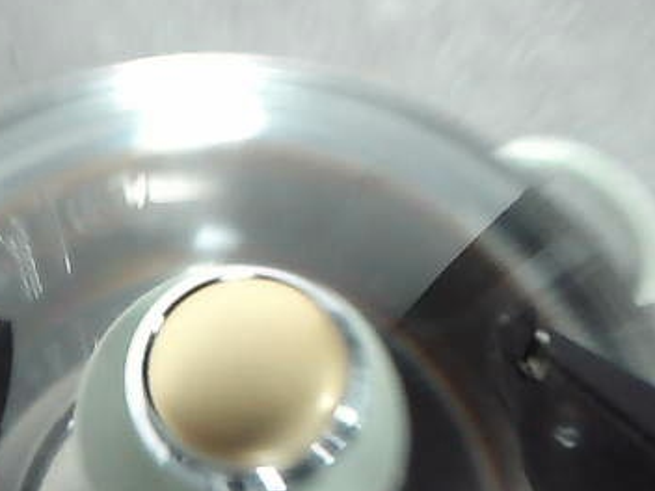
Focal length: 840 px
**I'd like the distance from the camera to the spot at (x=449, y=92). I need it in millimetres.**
445

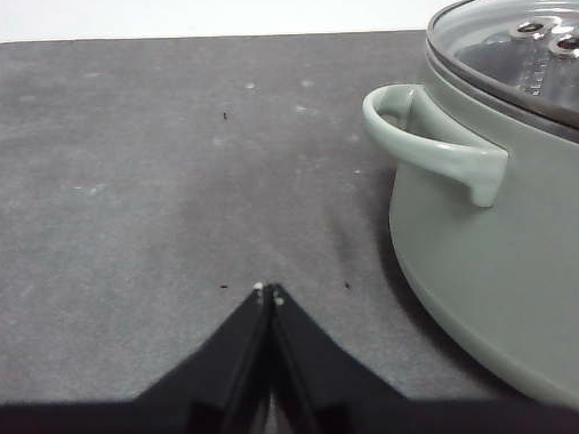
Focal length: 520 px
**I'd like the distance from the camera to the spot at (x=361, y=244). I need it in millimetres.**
344

